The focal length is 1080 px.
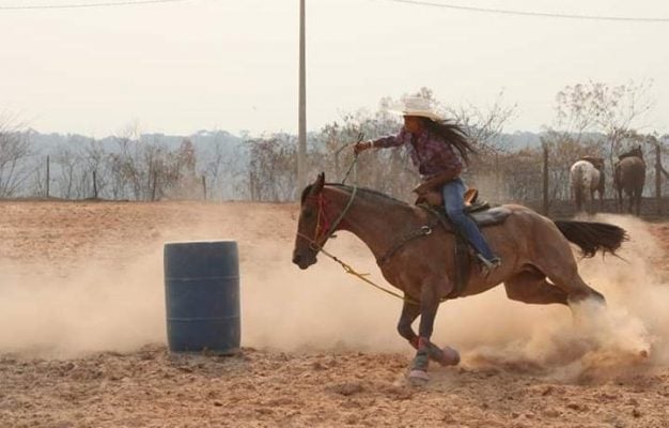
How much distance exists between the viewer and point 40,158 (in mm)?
37438

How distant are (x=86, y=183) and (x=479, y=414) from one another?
29730 mm

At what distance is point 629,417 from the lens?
7398mm

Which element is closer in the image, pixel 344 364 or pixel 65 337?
pixel 344 364

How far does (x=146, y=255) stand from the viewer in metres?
18.4

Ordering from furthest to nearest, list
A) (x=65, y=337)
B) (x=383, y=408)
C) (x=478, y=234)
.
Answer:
1. (x=65, y=337)
2. (x=478, y=234)
3. (x=383, y=408)

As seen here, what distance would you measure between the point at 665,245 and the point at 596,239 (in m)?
9.91

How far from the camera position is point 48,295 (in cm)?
1427

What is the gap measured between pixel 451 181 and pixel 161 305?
4965 mm

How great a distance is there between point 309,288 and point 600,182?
15977 millimetres

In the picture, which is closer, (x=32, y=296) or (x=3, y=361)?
(x=3, y=361)

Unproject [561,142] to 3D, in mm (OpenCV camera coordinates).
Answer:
(7385, -2311, 35062)

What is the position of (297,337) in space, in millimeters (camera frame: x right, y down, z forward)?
(-387, 1296, 11320)

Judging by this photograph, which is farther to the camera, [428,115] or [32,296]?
[32,296]

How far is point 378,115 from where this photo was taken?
3206 cm

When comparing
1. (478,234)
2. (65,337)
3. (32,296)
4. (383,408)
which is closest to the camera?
(383,408)

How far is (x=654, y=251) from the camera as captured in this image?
18.7 meters

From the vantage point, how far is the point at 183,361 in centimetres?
1003

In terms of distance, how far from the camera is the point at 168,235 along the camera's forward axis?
2052 cm

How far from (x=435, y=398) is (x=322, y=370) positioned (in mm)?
1528

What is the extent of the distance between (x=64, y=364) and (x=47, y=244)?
9995 millimetres

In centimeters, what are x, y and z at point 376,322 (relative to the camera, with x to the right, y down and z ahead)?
(46, 118, 1175)

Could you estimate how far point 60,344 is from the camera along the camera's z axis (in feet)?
36.9
